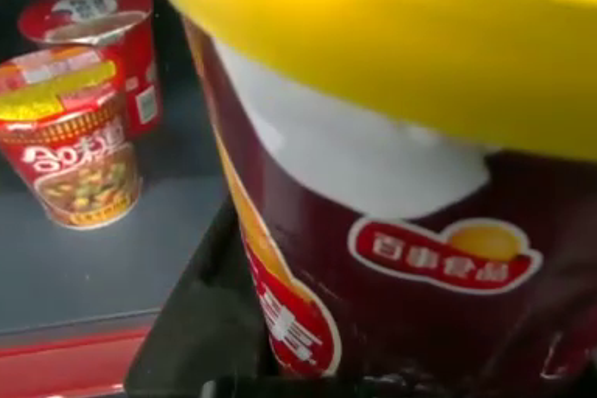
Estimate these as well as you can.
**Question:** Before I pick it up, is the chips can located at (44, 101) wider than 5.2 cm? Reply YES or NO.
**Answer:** YES.

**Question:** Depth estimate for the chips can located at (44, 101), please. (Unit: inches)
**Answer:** 12.1 in.

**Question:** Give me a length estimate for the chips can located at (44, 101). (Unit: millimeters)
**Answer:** 122 mm.

